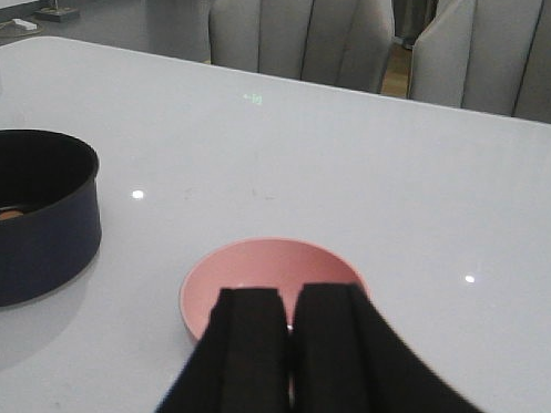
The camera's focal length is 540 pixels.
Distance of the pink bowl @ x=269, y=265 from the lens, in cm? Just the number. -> 44.0
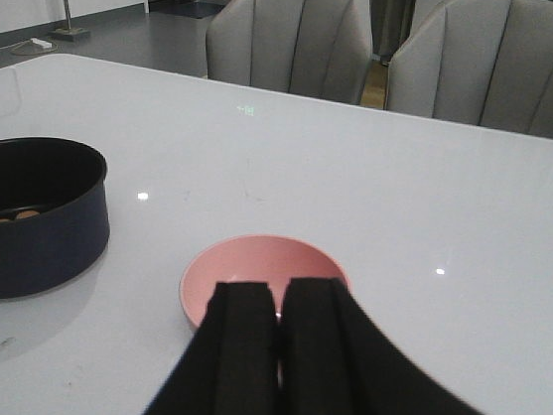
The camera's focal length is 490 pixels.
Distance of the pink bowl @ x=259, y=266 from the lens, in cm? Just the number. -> 43.7
